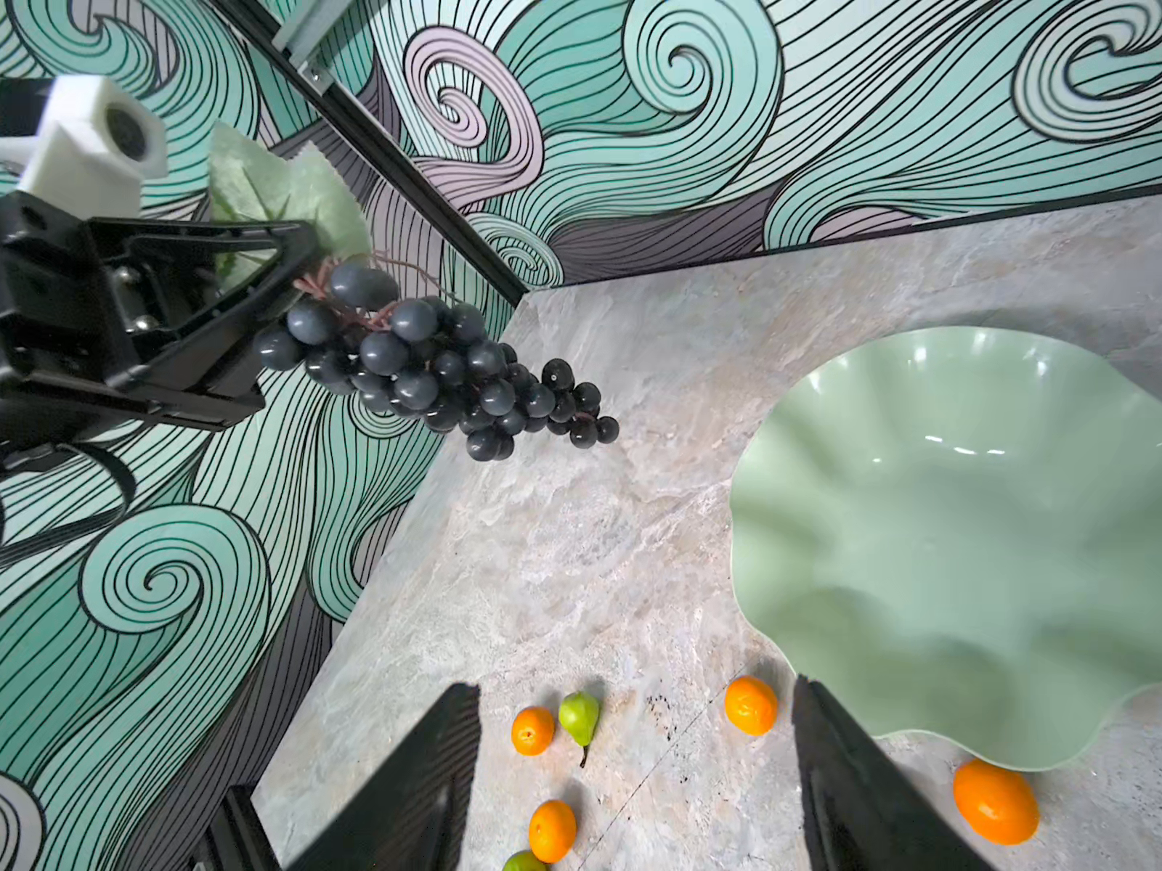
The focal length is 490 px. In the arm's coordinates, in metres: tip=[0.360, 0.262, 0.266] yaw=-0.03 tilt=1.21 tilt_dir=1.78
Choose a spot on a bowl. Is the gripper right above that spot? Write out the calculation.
Bowl: at (970, 528)
Going straight down, the gripper lands at: (874, 797)
Offset right in the picture ~ 0.094 m
Offset up in the picture ~ 0.125 m
Picture right, in the arm's axes = (cos(yaw), sin(yaw)) = (cos(-0.03), sin(-0.03)) = (1.000, -0.030)
Picture up, in the arm's axes = (-sin(yaw), cos(yaw)) = (0.030, 1.000)
Move = offset right * picture right + offset up * picture up = 0.094 * (1.000, -0.030) + 0.125 * (0.030, 1.000) = (0.098, 0.122) m
Target = tip + move = (0.360, 0.262) + (0.098, 0.122) = (0.458, 0.384) m
Distance to move = sqrt(0.098**2 + 0.122**2) = 0.156 m
Lined up (within 0.02 m)? 0.156 >= 0.02, so no
